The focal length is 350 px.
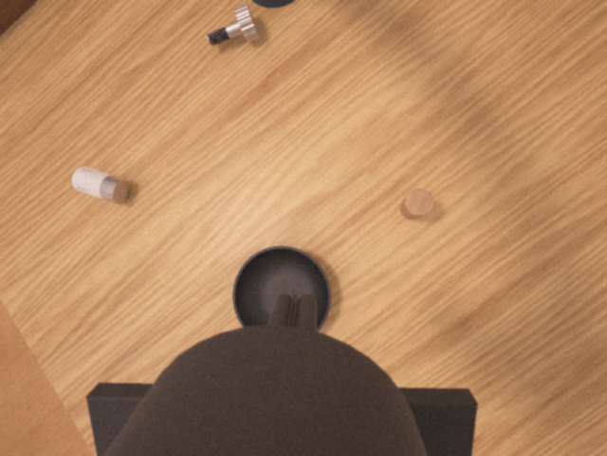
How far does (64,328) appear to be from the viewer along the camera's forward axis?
46.2cm

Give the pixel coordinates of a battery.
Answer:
[101,184]

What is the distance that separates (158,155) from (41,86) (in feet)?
0.691

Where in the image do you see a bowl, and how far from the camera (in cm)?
(277, 279), 41.7 cm

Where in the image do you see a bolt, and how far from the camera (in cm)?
(236, 28), 42.3 cm

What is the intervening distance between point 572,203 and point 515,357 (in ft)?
0.572

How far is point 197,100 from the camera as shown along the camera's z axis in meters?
0.453

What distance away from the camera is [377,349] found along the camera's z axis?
39.7 centimetres

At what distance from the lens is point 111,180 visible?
1.419 feet

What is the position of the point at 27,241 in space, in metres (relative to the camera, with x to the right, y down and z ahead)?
(-0.377, 0.019, 0.480)

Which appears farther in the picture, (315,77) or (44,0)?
(44,0)

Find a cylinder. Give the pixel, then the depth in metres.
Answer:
[416,203], 0.349 metres

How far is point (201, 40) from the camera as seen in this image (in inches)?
18.03

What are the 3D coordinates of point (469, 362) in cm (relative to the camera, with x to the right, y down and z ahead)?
(17.9, 14.5, 38.1)

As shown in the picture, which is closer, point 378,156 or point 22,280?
point 378,156

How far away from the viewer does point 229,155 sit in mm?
441

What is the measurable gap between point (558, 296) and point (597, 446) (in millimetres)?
151

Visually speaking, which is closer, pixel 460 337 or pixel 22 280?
pixel 460 337

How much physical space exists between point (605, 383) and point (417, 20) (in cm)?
44.1

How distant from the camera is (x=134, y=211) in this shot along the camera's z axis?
45.7 cm

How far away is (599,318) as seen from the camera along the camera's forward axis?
0.363 meters
